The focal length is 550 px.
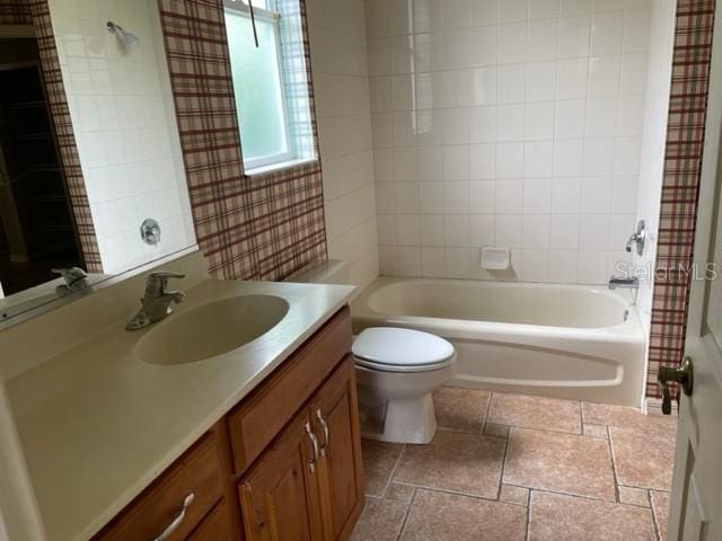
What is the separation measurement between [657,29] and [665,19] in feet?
0.81

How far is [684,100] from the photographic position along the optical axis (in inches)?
81.6

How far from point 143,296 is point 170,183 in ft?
1.32

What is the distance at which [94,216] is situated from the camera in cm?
152

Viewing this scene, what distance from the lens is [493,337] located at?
2.72 metres

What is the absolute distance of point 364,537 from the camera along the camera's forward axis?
6.12 ft

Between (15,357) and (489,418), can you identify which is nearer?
(15,357)

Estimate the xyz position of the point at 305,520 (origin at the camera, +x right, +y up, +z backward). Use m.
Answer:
(-0.15, -0.66, -1.45)

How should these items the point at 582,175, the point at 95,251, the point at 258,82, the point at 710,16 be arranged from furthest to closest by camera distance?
the point at 582,175 → the point at 258,82 → the point at 710,16 → the point at 95,251

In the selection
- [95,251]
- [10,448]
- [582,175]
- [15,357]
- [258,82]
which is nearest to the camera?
[10,448]

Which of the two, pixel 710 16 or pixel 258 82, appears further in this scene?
pixel 258 82

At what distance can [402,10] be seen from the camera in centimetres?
310

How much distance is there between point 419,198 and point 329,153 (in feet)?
2.71

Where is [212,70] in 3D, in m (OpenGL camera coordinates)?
(-0.51, 0.69, -1.88)

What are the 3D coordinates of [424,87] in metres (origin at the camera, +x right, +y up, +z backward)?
(0.37, 1.06, -3.18)

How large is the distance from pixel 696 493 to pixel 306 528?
3.12 ft

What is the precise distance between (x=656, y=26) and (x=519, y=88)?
2.28 feet

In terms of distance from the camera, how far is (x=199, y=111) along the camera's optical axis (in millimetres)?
1812

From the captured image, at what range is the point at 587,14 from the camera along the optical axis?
280 cm

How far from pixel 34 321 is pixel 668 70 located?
7.60 ft

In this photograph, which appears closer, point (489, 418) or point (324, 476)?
point (324, 476)

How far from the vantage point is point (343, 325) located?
5.42ft

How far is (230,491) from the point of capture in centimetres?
114
